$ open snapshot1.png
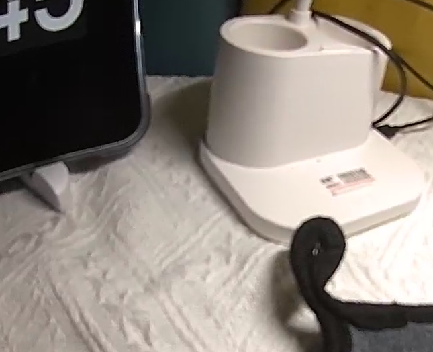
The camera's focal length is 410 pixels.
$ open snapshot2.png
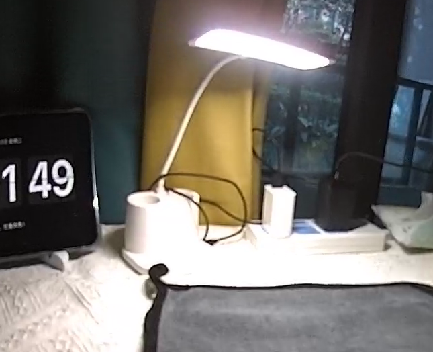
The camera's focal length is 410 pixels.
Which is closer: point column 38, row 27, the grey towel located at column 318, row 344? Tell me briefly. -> Looks like the grey towel located at column 318, row 344.
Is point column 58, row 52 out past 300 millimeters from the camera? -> Yes.
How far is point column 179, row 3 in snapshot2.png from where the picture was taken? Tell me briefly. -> About 481 millimeters from the camera.
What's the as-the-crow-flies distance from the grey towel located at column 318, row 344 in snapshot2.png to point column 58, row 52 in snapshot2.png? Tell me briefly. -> Around 461 millimeters.
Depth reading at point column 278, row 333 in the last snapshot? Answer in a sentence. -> It's about 313 millimeters away.
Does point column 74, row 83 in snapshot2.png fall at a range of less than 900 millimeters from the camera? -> Yes.
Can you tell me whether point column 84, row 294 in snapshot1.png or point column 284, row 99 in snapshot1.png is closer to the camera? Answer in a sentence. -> Pretty sure it's point column 84, row 294 in snapshot1.png.
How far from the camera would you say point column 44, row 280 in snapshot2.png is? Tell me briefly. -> Roughly 403 millimeters.
